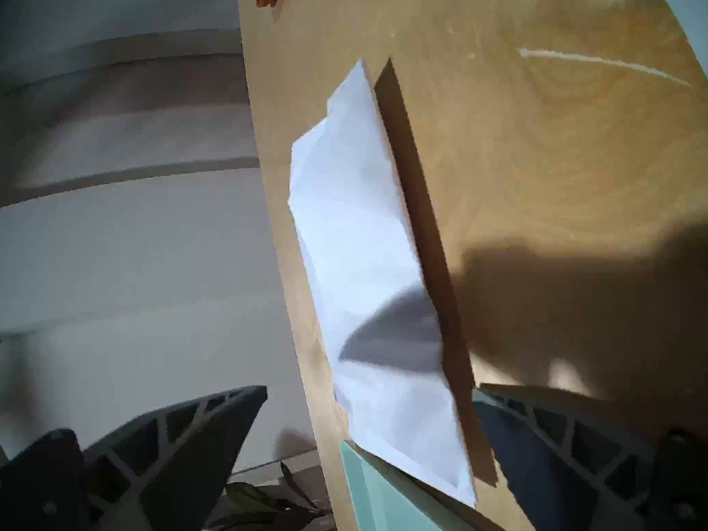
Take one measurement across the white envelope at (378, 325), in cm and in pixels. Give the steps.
True span ≈ 16.4 cm
Opposite edges: (327, 115), (415, 477)
Span in pixels = √((415 − 327)² + (477 − 115)²) = 373 px
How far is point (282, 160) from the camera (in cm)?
34.6
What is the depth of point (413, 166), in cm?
13.3
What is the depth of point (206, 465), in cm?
7.9
